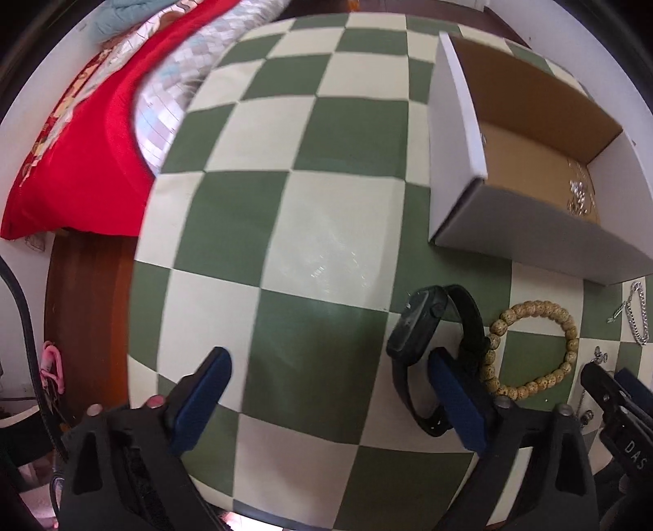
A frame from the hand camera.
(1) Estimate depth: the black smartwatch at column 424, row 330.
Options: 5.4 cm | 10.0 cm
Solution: 10.0 cm
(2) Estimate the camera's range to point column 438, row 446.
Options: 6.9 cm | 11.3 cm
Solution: 11.3 cm
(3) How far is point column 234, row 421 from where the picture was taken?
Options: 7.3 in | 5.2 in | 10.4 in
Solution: 5.2 in
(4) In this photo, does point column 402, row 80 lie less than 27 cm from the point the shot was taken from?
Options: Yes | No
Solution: Yes
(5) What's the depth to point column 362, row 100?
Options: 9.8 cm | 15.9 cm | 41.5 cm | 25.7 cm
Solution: 15.9 cm
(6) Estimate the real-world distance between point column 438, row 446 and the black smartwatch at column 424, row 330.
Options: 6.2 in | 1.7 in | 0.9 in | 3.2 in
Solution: 3.2 in
